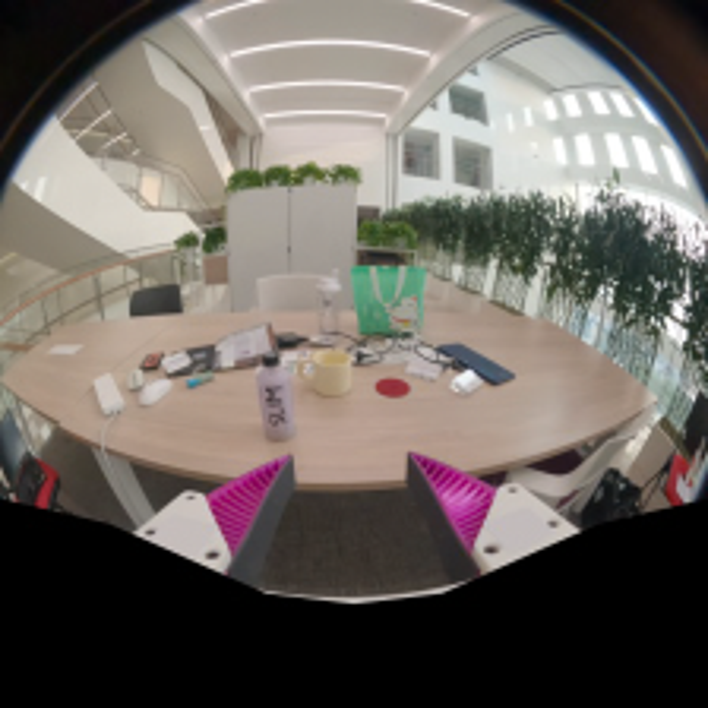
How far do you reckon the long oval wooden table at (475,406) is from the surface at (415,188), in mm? 7150 millimeters
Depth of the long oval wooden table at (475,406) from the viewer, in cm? 63.0 centimeters
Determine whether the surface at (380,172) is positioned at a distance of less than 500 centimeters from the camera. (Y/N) N
